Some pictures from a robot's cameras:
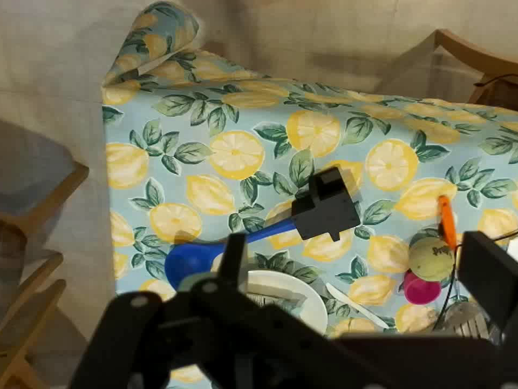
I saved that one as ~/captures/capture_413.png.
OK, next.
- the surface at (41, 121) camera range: 135.1 cm
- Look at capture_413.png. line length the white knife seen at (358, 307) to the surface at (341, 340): 63.4 cm
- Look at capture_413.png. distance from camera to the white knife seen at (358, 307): 68.8 cm
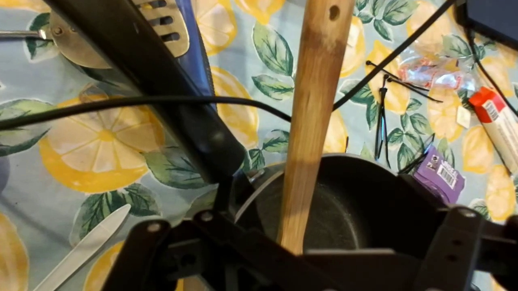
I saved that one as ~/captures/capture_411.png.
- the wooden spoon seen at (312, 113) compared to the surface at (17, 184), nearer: the wooden spoon seen at (312, 113)
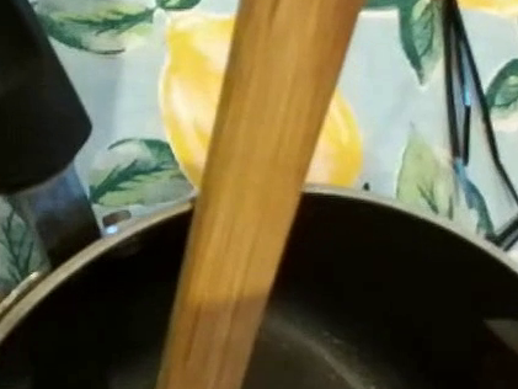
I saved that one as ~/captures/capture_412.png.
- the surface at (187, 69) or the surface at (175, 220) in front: the surface at (175, 220)
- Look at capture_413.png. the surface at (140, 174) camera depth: 58.3 cm
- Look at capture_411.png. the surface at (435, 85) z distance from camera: 36.2 cm
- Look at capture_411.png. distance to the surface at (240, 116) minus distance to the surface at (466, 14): -14.0 cm
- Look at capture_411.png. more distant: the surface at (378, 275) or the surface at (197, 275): the surface at (197, 275)
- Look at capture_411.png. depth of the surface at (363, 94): 32.8 cm
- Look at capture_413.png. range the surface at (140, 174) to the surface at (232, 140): 14.3 cm
